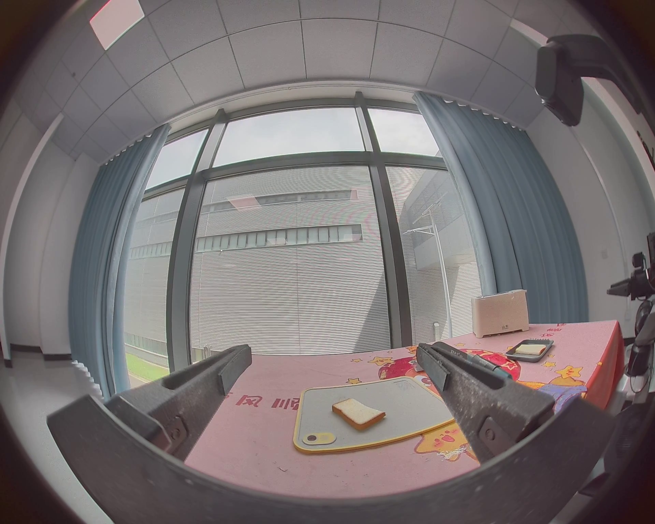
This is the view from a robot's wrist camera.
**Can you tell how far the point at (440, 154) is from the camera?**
1.256 meters.

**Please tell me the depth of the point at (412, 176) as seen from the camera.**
1.196 meters.

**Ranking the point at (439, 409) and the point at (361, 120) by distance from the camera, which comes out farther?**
The point at (361, 120).

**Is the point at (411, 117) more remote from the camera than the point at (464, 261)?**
Yes.

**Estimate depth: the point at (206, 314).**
1.074 meters.

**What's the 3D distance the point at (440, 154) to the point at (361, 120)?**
0.761 meters.

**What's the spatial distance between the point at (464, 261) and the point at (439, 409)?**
1.161 meters.

